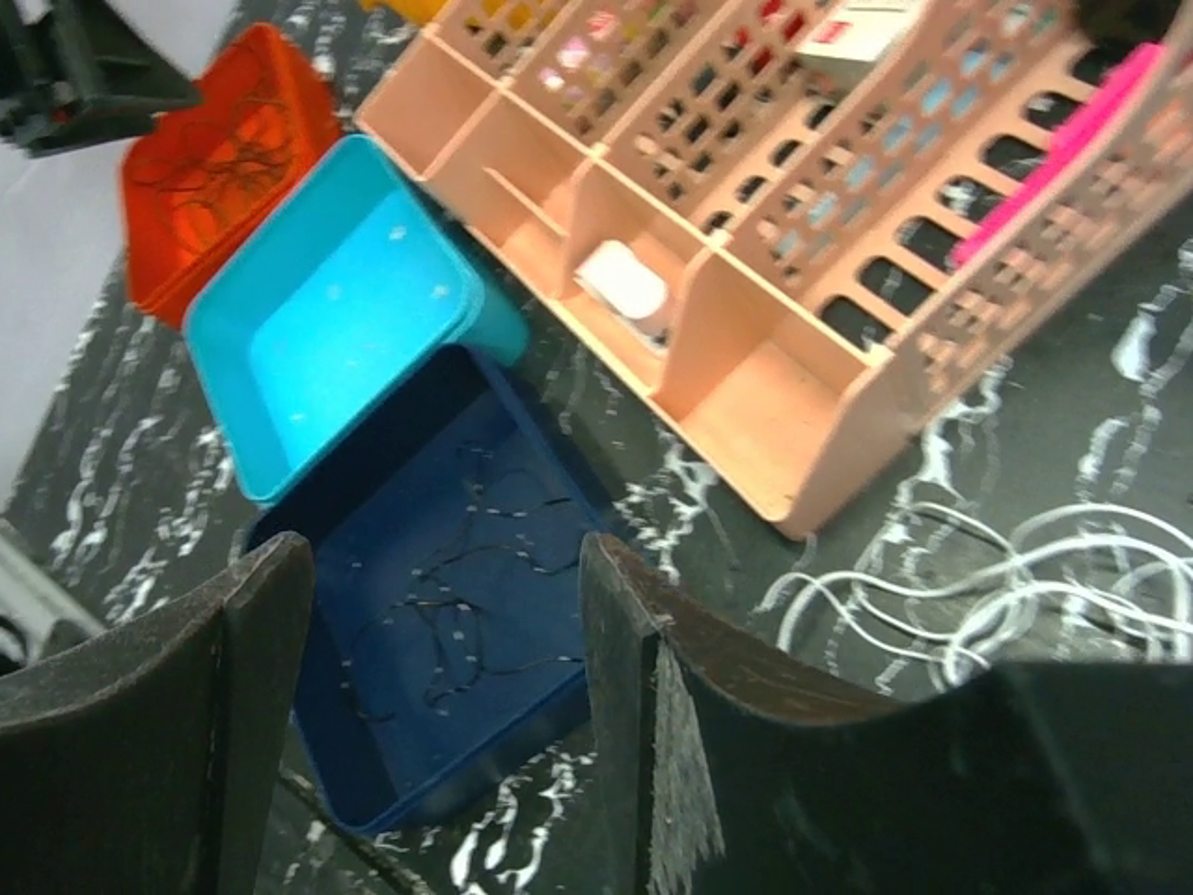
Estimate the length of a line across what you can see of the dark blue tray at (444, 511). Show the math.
Real size ≈ 19.3 cm
Edge pixels: (326, 456), (539, 750)
Size in the image = √((539 − 326)² + (750 − 456)²) = 363 px
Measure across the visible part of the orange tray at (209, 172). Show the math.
Real size ≈ 21.1 cm
Edge pixels: (129, 268), (305, 58)
Size in the image = √((305 − 129)² + (268 − 58)²) = 274 px
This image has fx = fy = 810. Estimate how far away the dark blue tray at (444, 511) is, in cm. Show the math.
Depth = focal length × real size / size in the image = 810 × 19.3 / 363 = 43.1 cm
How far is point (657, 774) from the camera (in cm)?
8.6
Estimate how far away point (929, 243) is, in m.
0.356
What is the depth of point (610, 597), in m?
0.114
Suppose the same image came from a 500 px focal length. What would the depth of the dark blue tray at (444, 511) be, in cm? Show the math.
Depth = focal length × real size / size in the image = 500 × 19.3 / 363 = 26.6 cm
